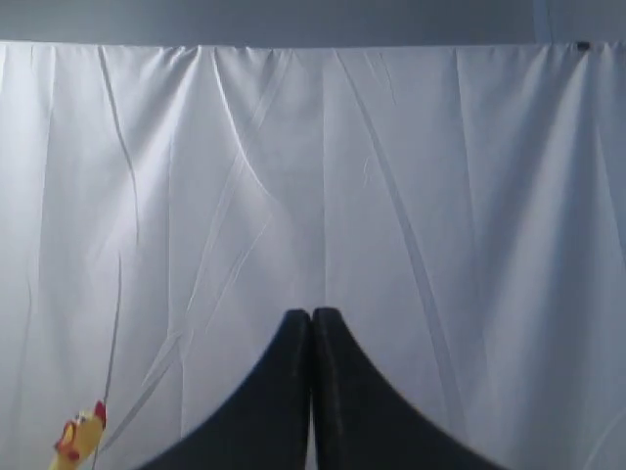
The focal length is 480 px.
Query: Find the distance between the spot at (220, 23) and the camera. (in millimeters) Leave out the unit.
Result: 1012
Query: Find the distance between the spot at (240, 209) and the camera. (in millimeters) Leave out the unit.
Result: 889
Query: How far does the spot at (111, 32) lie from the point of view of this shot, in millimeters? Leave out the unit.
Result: 1016
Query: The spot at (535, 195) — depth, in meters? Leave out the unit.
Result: 0.861
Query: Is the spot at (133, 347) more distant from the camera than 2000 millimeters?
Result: no
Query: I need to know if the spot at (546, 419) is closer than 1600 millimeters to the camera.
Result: yes
